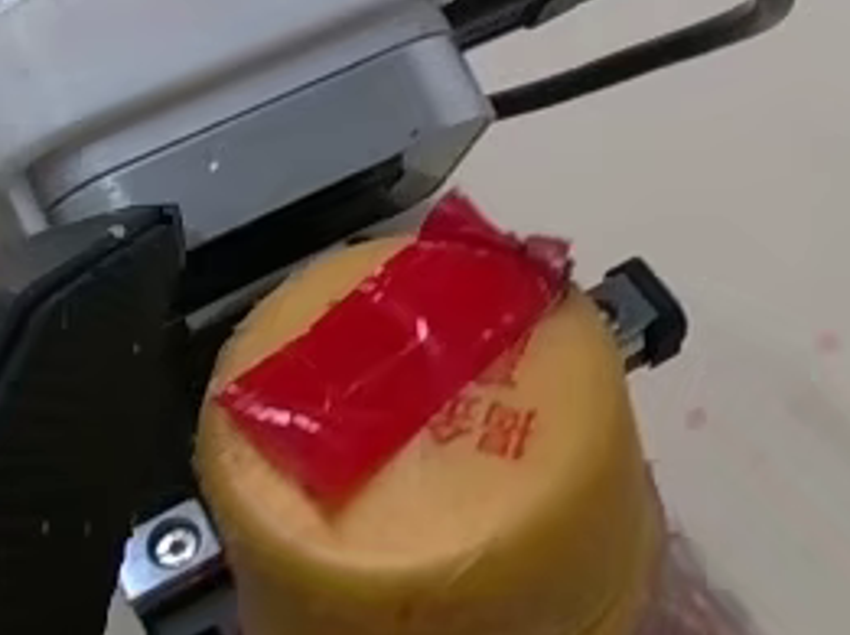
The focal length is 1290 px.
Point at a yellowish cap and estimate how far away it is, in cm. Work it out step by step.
Pixel: (428, 610)
Edge pixels: (226, 541), (637, 440)
Span in pixels = √((637 - 226)² + (541 - 440)²) = 423 px
True span ≈ 2.8 cm
Distance = focal length × true span / span in pixels = 1290 × 2.8 / 423 = 8.5 cm
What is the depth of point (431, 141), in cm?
12.6
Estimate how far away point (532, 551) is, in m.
0.08
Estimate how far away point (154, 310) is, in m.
0.10
